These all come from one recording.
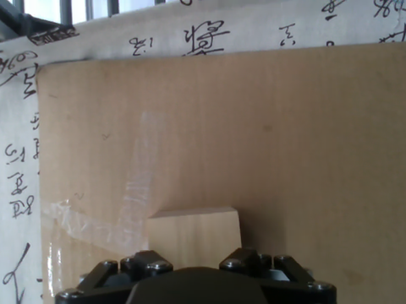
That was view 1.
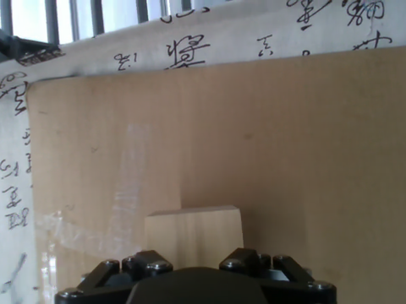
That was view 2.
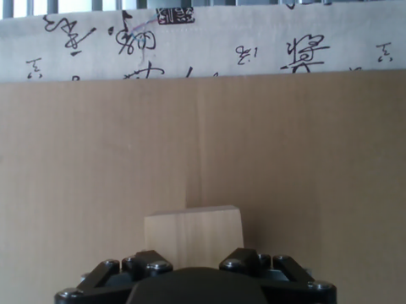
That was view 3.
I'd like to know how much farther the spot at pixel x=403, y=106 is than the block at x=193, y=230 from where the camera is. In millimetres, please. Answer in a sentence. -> The spot at pixel x=403, y=106 is farther by 135 millimeters.
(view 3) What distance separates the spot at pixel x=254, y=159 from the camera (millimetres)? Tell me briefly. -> Around 319 millimeters.
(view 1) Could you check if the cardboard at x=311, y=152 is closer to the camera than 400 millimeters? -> yes
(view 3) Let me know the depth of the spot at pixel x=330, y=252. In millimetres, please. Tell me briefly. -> Looks like 310 millimeters.
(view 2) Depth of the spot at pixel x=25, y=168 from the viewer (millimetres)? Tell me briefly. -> Approximately 320 millimeters.
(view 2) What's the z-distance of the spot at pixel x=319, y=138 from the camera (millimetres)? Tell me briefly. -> Around 320 millimeters.
